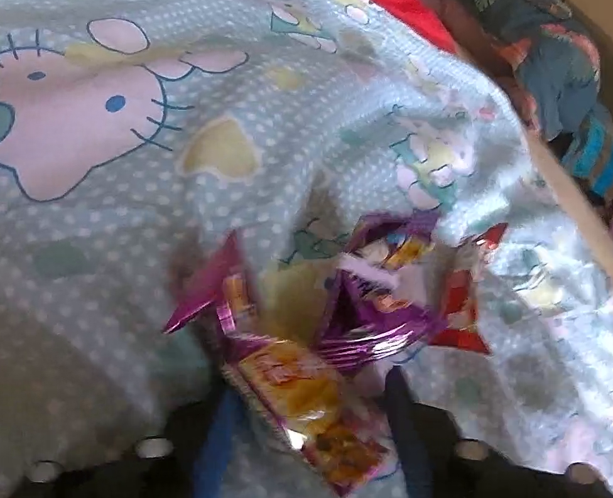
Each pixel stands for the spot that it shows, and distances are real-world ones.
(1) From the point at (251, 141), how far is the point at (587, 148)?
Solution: 116.2 cm
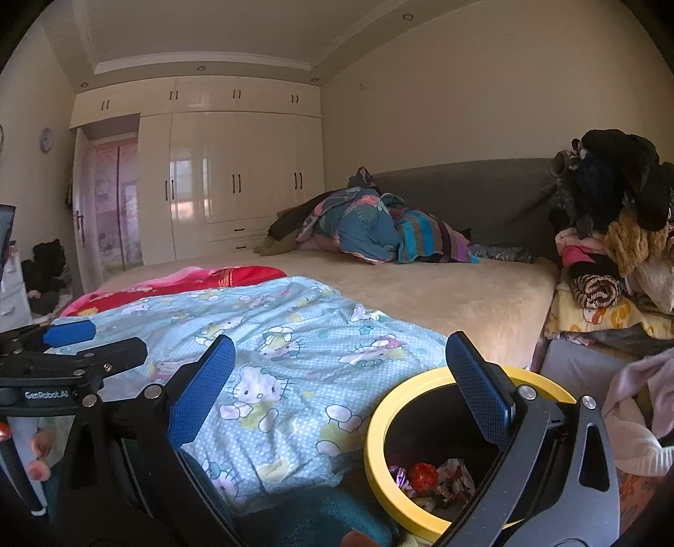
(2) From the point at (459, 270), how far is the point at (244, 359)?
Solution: 94.7 cm
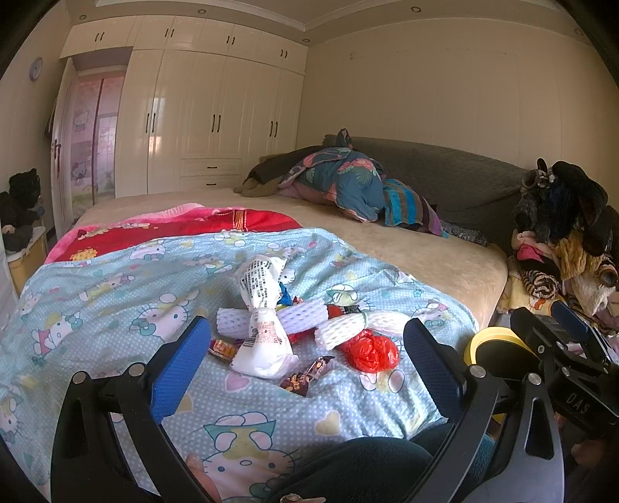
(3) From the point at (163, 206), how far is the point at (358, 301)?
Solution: 114.2 cm
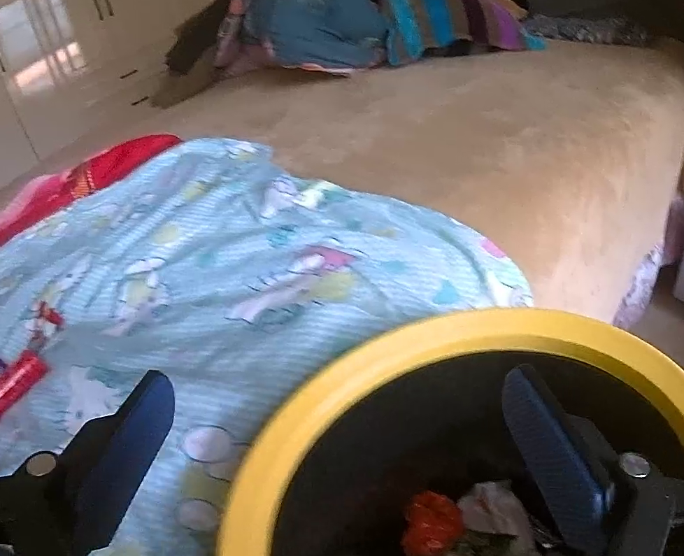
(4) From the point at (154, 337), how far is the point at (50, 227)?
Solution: 44.8 cm
